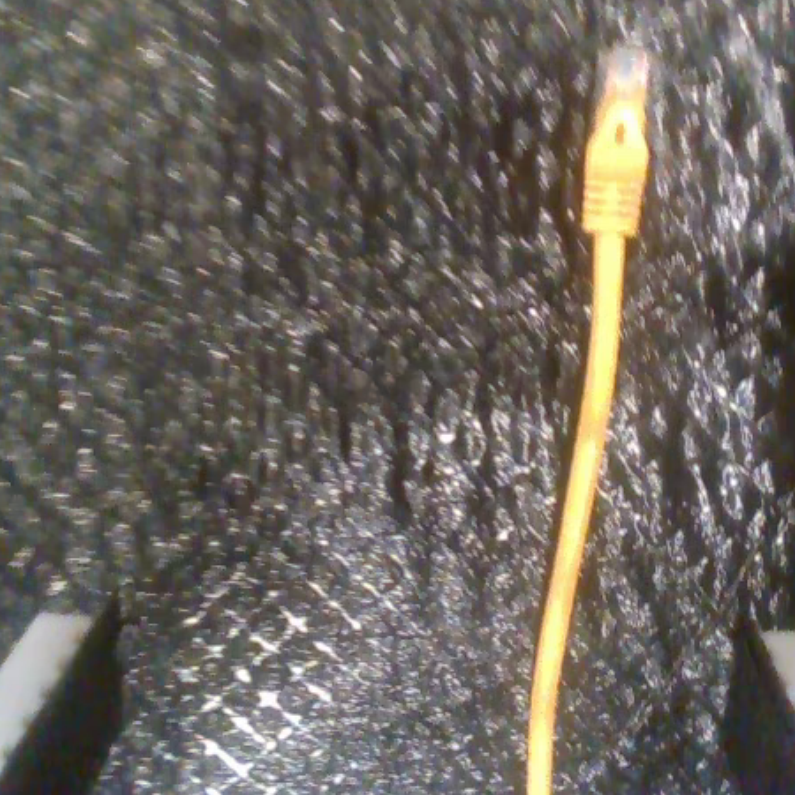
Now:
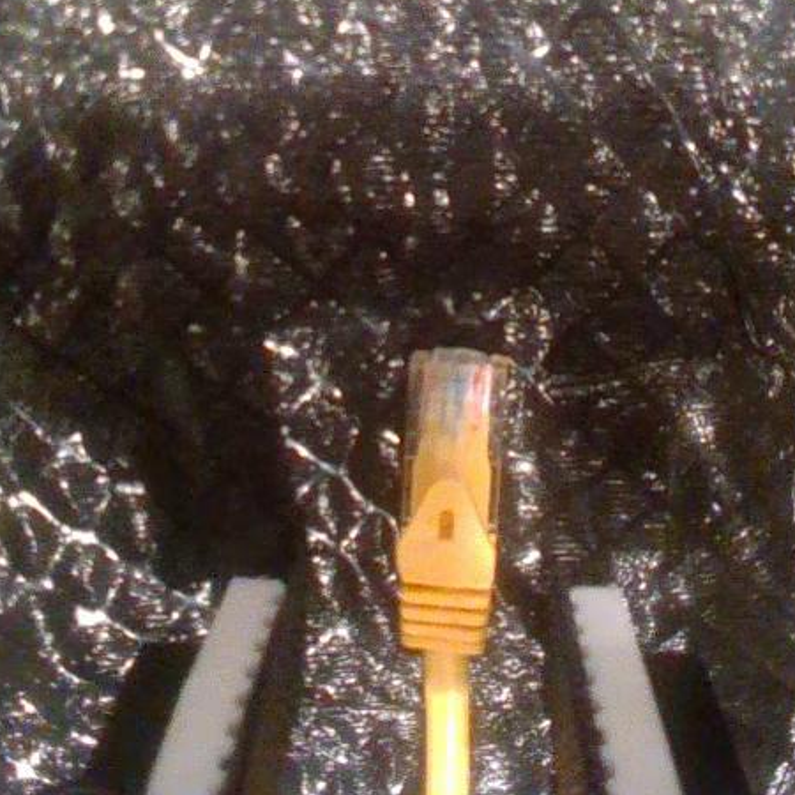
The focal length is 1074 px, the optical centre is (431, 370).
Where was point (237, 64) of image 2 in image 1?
out of view
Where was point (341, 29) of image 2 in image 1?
out of view
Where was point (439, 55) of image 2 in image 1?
out of view
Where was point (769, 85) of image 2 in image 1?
out of view
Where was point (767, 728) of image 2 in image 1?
out of view
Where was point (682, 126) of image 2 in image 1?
out of view
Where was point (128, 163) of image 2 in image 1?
out of view
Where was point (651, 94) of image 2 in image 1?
out of view
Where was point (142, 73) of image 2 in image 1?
out of view
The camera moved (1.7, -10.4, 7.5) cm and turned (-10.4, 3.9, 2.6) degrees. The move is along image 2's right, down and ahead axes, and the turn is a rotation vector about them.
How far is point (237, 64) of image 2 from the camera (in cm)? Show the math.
Same point in image 1: out of view, so can't triangulate
Depth by eye ≈ 11.7 cm
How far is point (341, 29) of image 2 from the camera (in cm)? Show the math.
Same point in image 1: out of view, so can't triangulate
Depth by eye ≈ 11.7 cm
